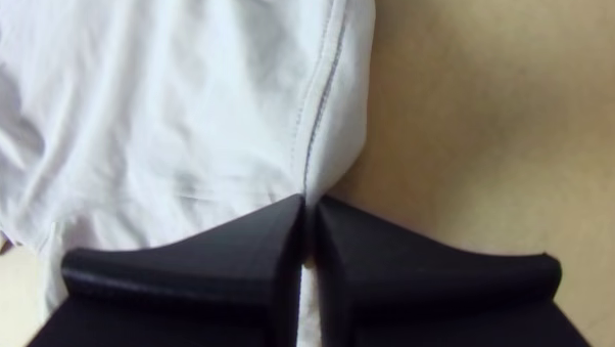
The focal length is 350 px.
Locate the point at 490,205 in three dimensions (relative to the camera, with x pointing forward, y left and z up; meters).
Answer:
(0.150, -0.086, -0.018)

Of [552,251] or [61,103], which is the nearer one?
[552,251]

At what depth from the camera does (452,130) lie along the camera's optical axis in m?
0.15

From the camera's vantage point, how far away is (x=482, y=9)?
147mm

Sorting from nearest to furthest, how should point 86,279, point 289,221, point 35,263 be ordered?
1. point 86,279
2. point 289,221
3. point 35,263

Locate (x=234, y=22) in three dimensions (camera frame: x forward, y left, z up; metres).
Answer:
(0.152, 0.035, 0.070)

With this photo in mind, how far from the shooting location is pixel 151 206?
174mm

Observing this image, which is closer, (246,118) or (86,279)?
(86,279)

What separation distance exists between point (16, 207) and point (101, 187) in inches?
3.35

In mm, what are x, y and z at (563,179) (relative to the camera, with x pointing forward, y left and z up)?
(142, -127, -9)

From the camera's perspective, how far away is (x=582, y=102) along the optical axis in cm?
13.8

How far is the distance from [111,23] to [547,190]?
0.27 meters

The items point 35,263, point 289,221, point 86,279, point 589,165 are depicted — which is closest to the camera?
point 86,279

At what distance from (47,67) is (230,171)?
0.18 meters

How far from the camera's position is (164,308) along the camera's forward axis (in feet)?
0.15

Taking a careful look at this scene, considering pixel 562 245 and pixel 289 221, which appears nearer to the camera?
pixel 289 221

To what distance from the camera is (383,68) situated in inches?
6.20

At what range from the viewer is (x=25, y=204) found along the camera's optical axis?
0.18 metres

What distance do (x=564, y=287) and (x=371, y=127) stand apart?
0.14 m

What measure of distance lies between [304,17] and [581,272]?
196 millimetres

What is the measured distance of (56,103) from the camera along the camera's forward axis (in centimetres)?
19.6

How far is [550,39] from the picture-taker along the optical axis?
0.14 meters

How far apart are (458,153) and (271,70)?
9.4cm
